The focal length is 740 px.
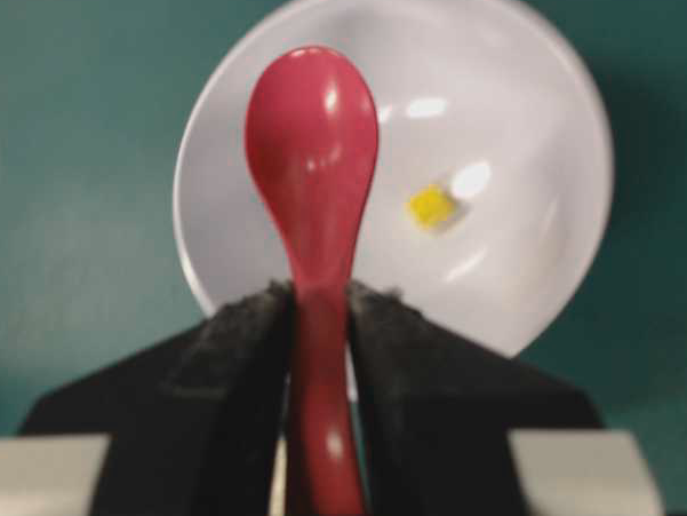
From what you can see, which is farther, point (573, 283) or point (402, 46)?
point (402, 46)

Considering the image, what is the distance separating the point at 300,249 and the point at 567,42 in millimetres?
193

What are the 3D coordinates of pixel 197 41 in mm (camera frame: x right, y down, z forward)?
(-70, -104, 358)

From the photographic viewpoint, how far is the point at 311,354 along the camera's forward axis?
15.5 centimetres

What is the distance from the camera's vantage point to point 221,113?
0.923ft

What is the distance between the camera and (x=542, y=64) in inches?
10.29

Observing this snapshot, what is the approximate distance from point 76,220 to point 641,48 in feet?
0.870

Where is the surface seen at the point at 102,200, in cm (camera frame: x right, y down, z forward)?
(-11.7, -2.8, 35.9)

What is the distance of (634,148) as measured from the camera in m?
0.291

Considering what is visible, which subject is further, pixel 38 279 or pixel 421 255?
pixel 38 279

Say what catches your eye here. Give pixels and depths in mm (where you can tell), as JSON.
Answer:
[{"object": "spoon", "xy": [312, 153]}, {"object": "bowl", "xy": [520, 121], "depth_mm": 280}]

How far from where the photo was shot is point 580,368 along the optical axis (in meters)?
0.283

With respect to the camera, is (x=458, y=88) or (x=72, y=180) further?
(x=72, y=180)

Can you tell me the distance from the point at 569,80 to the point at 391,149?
80 mm

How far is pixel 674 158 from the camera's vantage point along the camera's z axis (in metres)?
0.287

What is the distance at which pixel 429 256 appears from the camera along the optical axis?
0.956 ft

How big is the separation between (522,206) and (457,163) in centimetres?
3.4

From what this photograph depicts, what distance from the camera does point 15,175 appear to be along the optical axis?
14.84 inches
